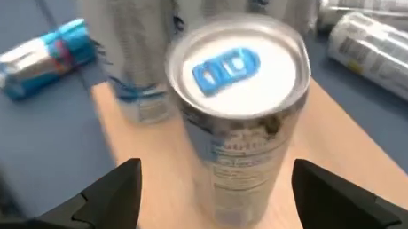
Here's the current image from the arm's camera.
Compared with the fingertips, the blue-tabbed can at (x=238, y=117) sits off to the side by 0.4 centimetres to the right.
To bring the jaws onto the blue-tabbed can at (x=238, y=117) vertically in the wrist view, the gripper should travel 2.6 centimetres up.
